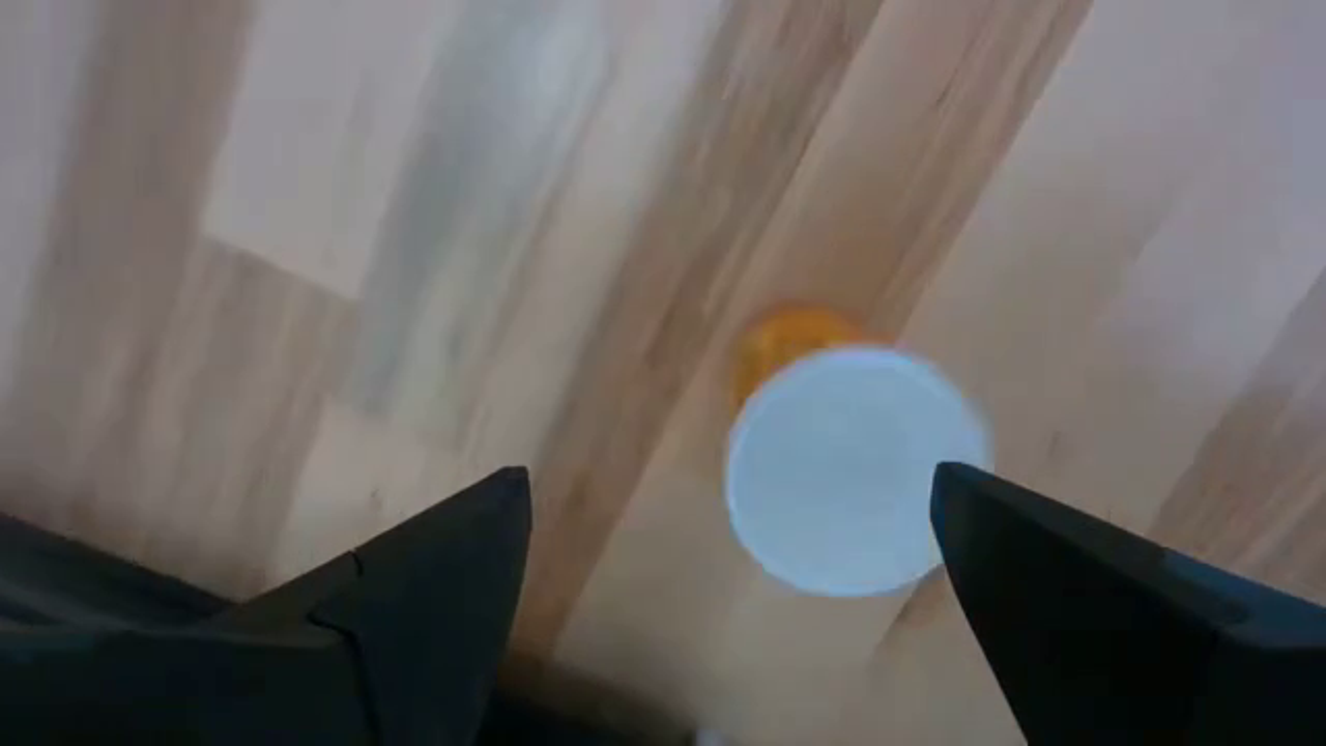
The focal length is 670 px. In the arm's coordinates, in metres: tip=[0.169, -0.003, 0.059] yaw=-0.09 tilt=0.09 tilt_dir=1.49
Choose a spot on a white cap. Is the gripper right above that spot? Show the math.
White cap: pixel (854, 467)
Spot straight below the gripper: (730, 489)
Gap right in the picture ≈ 0.021 m
Gap up in the picture ≈ 0.003 m
Picture right, in the arm's axes = (cos(yaw), sin(yaw)) = (cos(-0.09), sin(-0.09)) = (0.996, -0.090)
Picture up, in the arm's axes = (-sin(yaw), cos(yaw)) = (0.090, 0.996)
Move = gap right × picture right + gap up × picture up = 0.021 × (0.996, -0.090) + 0.003 × (0.090, 0.996) = (0.021, 0.001) m
Goal = tip + move = (0.169, -0.003) + (0.021, 0.001) = (0.190, -0.002) m
Distance to move = √(0.021² + 0.001²) = 0.021 m
Lined up (within 0.02 m)? 0.021 ≥ 0.02, so no
